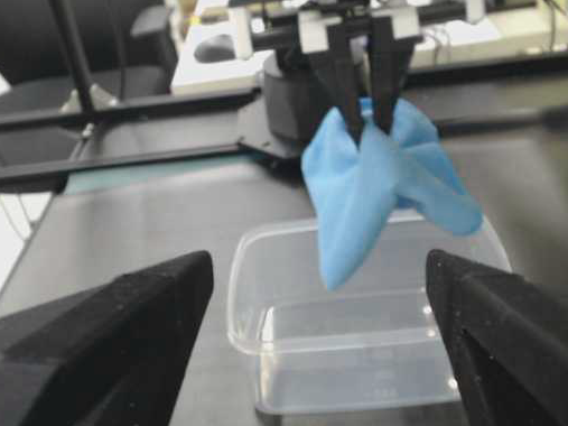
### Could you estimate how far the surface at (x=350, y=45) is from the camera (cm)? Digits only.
41.5

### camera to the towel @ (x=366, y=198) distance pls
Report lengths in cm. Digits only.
38.1

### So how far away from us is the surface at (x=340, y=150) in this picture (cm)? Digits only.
42.8

